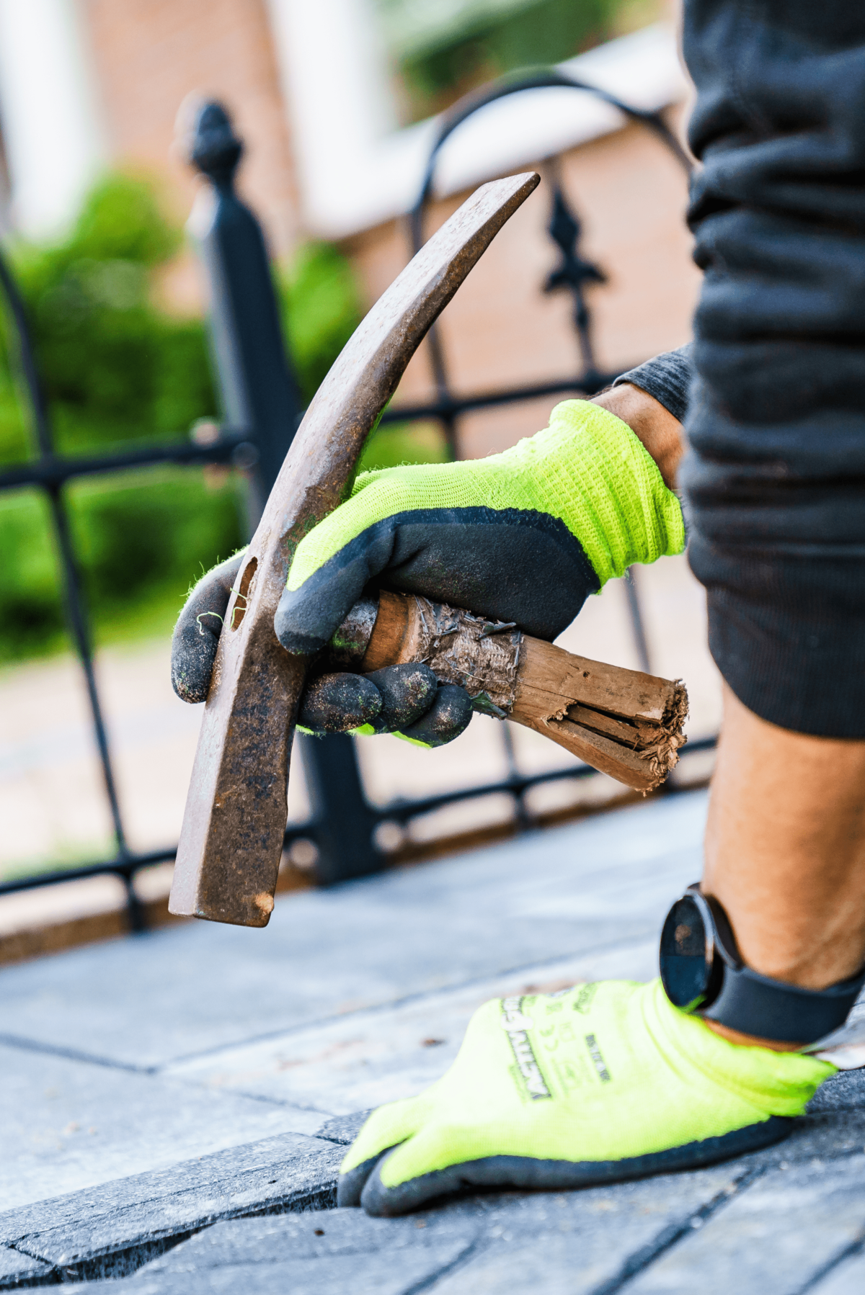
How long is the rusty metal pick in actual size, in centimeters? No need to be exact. 28
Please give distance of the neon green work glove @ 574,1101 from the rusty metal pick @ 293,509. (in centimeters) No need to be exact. 23
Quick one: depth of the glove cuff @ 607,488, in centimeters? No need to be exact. 79
